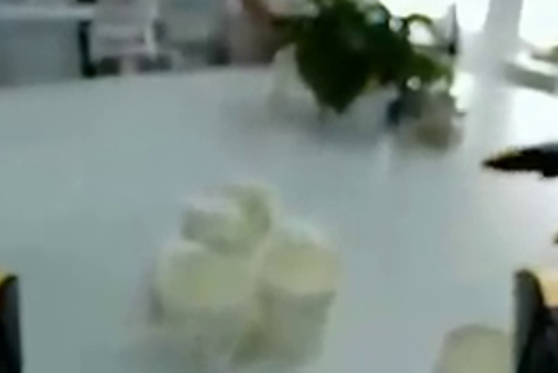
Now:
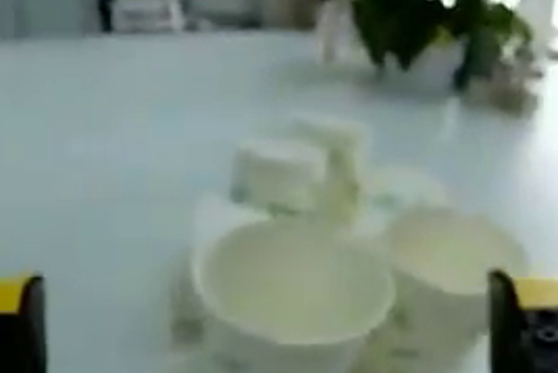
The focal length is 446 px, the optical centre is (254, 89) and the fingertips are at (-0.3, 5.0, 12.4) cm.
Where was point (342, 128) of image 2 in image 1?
[258, 186]
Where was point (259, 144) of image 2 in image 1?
[197, 199]
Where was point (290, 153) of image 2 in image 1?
[218, 206]
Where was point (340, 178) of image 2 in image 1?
[256, 222]
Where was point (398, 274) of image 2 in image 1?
[296, 293]
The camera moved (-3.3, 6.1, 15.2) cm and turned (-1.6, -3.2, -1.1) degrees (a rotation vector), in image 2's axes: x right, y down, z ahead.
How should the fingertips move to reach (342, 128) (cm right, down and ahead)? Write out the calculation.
Match in image 1: (258, 186)
Lens distortion: small
Corrected for the turn = (258, 186) rotated by (1.6, 3.2, 1.1) degrees = (281, 174)
Parallax in x = 281 - 342 = -61 px
Pixels from centre = 281 - 254 = 27 px
Depth = (focal length · move right - pixels from centre · move ahead) / parallax = (446 · (-3.3) - 27 · 15.2) / (-61) = (-1471.8 - 410.4) / (-61) = -1882.2 / (-61) = 30.9 cm
Right of the camera = (x - centre x) · depth / focal length = (342 - 254) · 30.9 / 446 = 6.1 cm
Down from the camera = (y - centre y) · depth / focal length = (128 - 89) · 30.9 / 446 = 2.7 cm
From the fingertips = (right, down, depth) - fingertips = (6.1, 2.7, 30.9) - (-0.3, 5.0, 12.4) = (6.4, -2.3, 18.5) cm
Between the fingers? no
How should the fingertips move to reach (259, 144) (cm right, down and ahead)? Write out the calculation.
Match in image 1: (197, 199)
Lens distortion: too large to triangulate
Depth ≈ 26.6 cm
Right of the camera = (x - centre x) · depth / focal length = (259 - 254) · 26.6 / 446 = 0.3 cm
Down from the camera = (y - centre y) · depth / focal length = (144 - 89) · 26.6 / 446 = 3.3 cm
From the fingertips = (right, down, depth) - fingertips = (0.3, 3.3, 26.6) - (-0.3, 5.0, 12.4) = (0.6, -1.7, 14.2) cm
Between the fingers? no
